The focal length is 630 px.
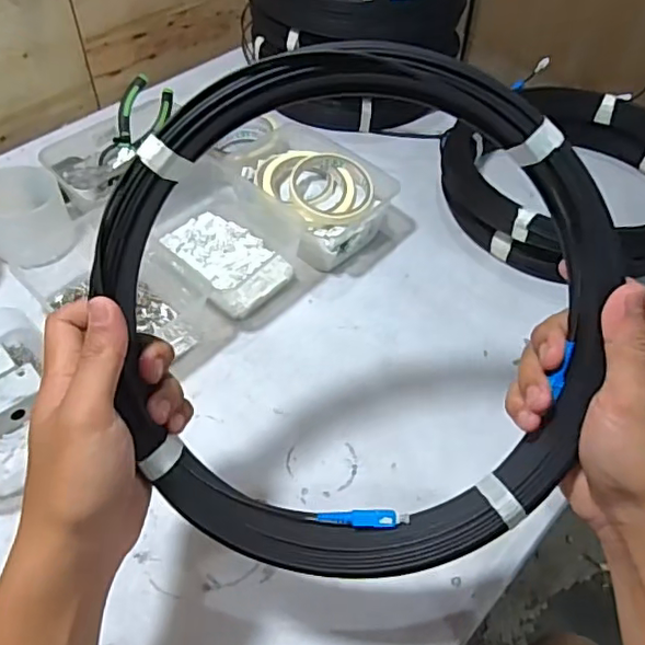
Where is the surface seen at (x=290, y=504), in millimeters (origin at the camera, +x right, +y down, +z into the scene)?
(-26, 145, 503)

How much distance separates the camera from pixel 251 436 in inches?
21.29

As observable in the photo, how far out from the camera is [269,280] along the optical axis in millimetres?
634

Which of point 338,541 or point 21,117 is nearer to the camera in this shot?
point 338,541

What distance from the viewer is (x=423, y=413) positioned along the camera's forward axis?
21.83 inches

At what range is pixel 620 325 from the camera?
31.1 centimetres

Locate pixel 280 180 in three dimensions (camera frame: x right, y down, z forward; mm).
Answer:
(-46, -156, 683)

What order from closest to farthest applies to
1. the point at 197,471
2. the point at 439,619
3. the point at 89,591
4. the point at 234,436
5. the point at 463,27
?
the point at 89,591
the point at 197,471
the point at 439,619
the point at 234,436
the point at 463,27

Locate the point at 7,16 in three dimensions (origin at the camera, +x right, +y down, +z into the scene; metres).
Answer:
(-0.413, -0.401, 0.809)

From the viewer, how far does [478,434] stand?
53.3 cm

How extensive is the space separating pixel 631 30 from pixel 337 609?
1292 millimetres

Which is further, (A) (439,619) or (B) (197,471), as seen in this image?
(A) (439,619)

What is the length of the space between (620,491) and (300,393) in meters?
0.309

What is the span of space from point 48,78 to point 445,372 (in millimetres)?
724

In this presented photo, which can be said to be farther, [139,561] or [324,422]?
[324,422]

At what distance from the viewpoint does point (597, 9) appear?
1294mm

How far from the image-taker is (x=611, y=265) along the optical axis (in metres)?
0.321

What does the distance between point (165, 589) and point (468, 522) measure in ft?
0.783

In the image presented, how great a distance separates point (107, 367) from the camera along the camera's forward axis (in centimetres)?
29.7

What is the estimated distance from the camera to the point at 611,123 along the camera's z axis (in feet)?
2.510

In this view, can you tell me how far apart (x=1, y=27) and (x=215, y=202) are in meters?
0.399

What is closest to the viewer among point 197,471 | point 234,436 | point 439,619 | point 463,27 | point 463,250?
point 197,471
